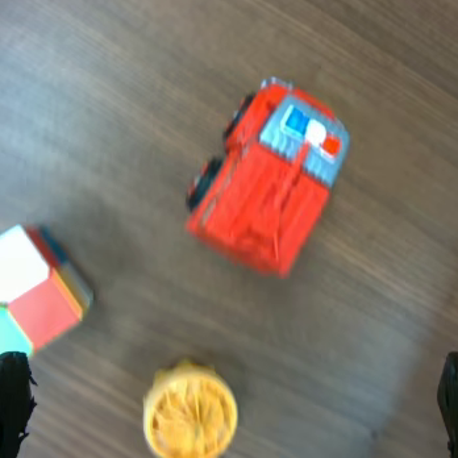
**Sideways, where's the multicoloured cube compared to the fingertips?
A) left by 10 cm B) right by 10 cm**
A)

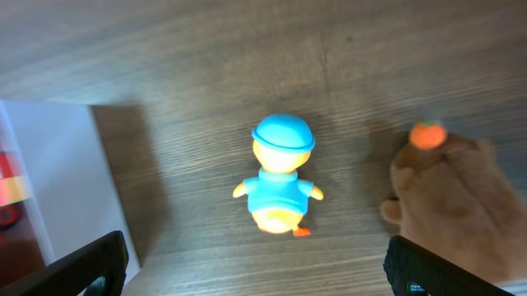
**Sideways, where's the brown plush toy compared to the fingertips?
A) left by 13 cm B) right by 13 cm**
B)

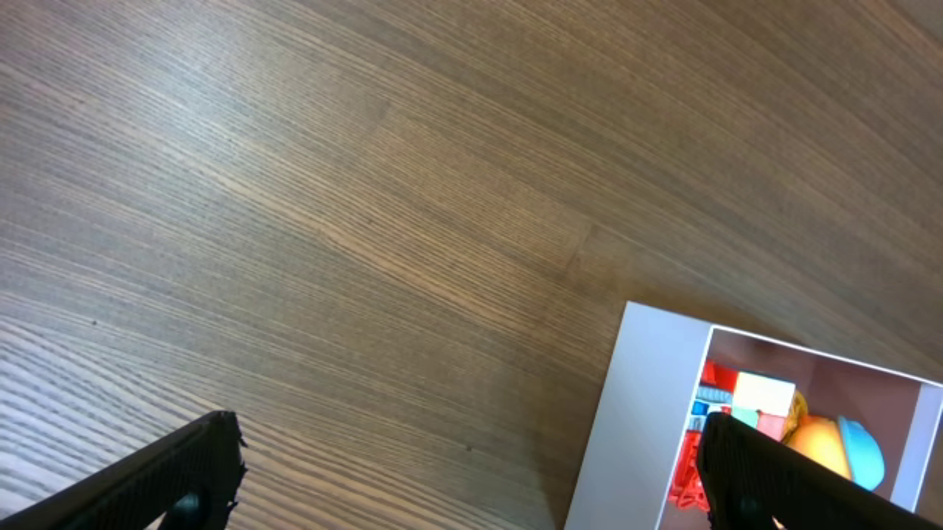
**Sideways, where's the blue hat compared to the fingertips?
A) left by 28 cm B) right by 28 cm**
B)

